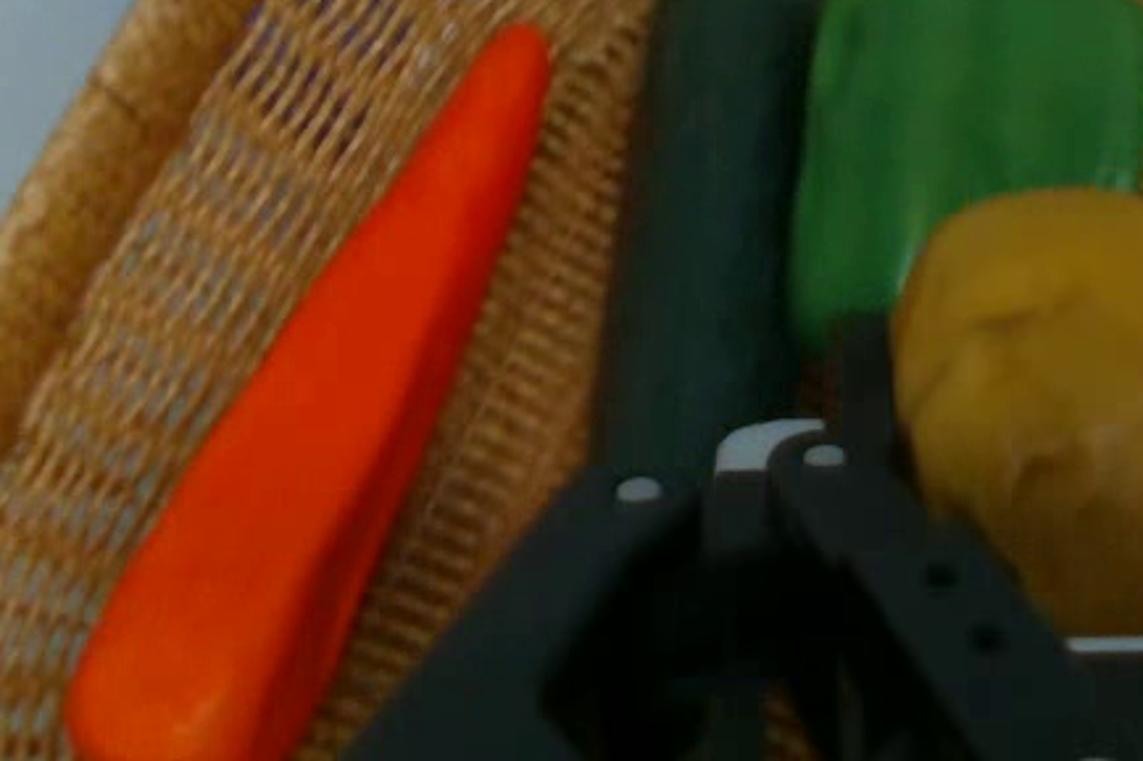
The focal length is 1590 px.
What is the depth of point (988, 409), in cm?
15.4
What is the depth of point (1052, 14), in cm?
28.2
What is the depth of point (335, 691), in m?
0.314
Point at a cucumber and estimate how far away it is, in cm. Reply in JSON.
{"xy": [699, 346], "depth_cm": 27.4}
